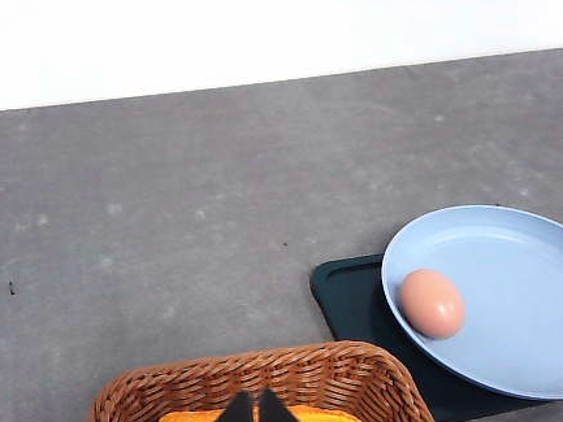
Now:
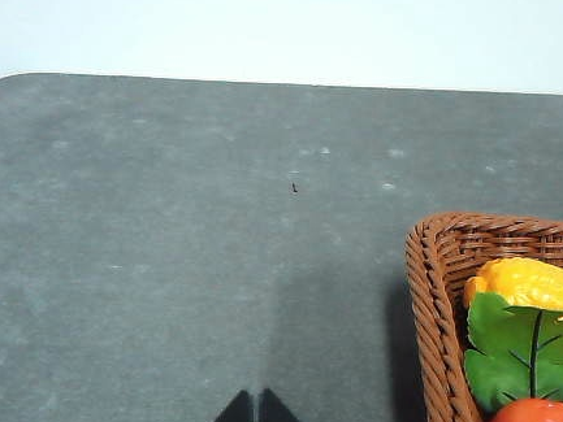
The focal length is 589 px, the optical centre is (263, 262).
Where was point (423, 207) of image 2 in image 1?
[138, 285]
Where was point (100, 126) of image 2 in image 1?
out of view
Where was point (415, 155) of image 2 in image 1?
[132, 208]
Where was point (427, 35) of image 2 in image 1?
[130, 48]
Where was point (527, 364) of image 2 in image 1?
out of view
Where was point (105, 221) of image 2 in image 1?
out of view
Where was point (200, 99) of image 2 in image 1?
out of view
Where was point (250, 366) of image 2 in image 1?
out of view
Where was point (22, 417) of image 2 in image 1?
out of view
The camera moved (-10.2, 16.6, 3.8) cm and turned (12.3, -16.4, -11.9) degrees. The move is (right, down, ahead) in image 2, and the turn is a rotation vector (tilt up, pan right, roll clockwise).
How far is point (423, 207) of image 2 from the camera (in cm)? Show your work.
In image 1: (138, 285)
Lens distortion: small
Corrected for the turn = (138, 285) rotated by (-12.3, 16.4, 11.9) degrees = (291, 404)
Shift in y = 404 - 207 = 197 px
Pixels from centre = 404 - 262 = 142 px
Depth = (focal length * move down - pixels from centre * move ahead) / shift = (589 * 16.6 - 142 * 3.8) / 197 = (9777.4 - 539.6) / 197 = 9237.8 / 197 = 46.9 cm
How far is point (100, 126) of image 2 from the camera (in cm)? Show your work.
In image 1: out of view, so can't triangulate
Estimated depth ≈ 59.1 cm
